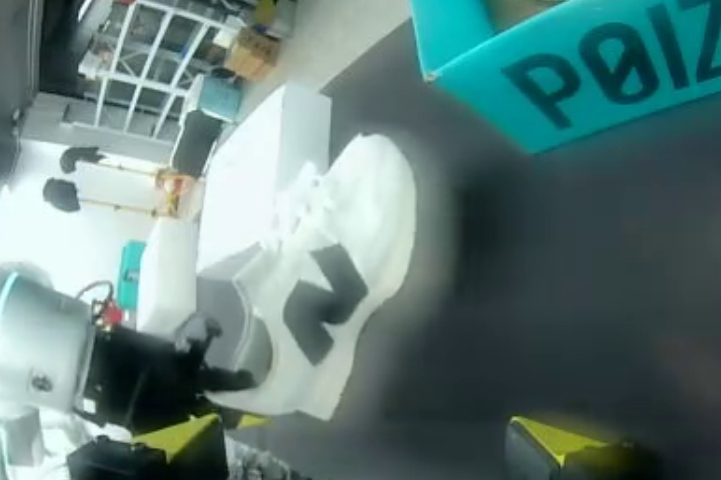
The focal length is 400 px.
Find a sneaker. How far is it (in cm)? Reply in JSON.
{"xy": [335, 256], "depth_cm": 33.3}
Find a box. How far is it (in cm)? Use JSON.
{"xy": [253, 56], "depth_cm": 282.8}
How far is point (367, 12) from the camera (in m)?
2.002
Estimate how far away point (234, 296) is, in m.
0.887
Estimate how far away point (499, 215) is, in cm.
38.5
